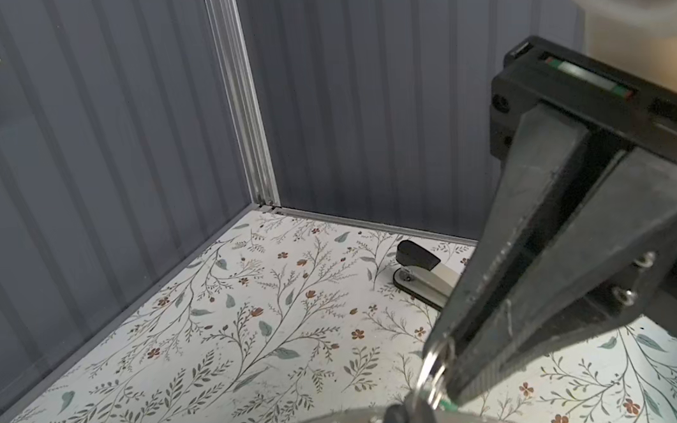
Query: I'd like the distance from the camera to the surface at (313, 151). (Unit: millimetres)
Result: Around 821 millimetres.
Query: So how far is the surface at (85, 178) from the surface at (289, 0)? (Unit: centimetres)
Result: That's roughly 37.7 centimetres.
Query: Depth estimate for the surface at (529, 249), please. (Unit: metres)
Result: Close to 0.124 metres.
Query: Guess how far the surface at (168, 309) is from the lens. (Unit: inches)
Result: I'd say 25.9 inches.
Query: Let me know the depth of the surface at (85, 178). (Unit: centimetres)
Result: That's 61.9 centimetres.
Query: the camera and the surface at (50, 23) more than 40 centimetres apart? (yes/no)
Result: yes
